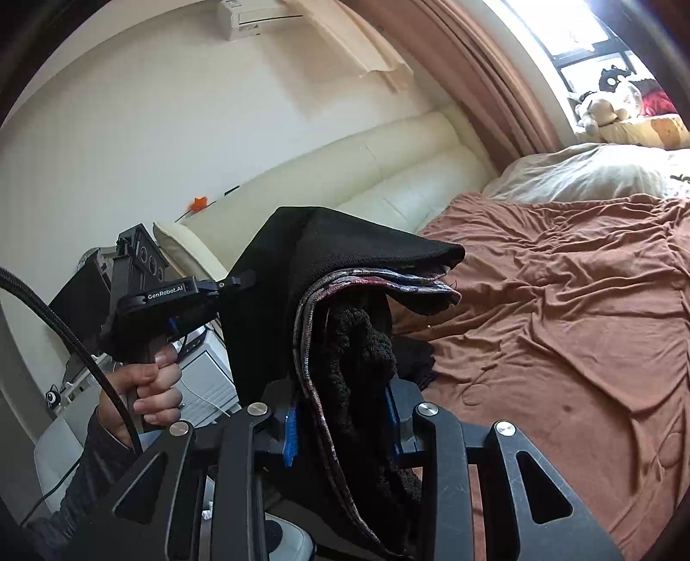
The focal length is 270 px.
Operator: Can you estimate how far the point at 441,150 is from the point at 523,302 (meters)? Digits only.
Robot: 1.232
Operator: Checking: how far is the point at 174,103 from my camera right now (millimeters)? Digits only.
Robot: 734
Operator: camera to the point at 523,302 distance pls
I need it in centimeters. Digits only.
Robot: 49.6
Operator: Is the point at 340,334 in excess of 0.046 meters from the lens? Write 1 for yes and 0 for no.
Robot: 1
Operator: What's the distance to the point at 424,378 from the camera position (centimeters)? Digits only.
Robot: 46.0
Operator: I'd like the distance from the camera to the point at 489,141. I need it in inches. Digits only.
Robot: 47.5
